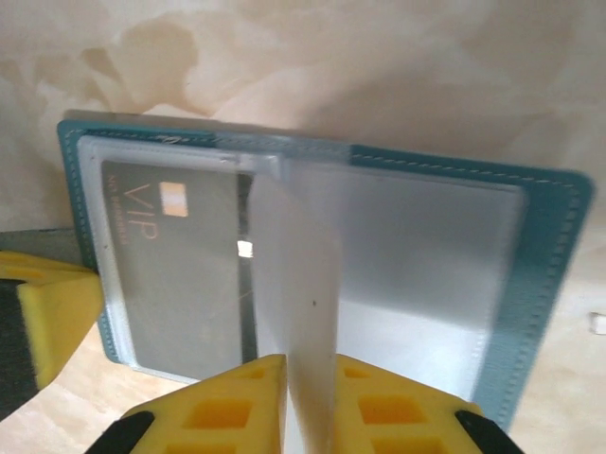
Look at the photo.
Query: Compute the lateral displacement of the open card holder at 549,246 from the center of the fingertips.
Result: 70 mm right.
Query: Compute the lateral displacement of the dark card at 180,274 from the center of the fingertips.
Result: 43 mm left.
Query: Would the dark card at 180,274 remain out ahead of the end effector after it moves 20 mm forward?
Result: Yes
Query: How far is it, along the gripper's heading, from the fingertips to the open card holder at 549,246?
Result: The open card holder at 549,246 is 24 mm ahead.
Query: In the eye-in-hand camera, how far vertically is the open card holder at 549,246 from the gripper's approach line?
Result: Should be 23 mm up.
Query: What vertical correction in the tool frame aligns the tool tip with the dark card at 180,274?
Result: That's 3 mm up, gripper frame.
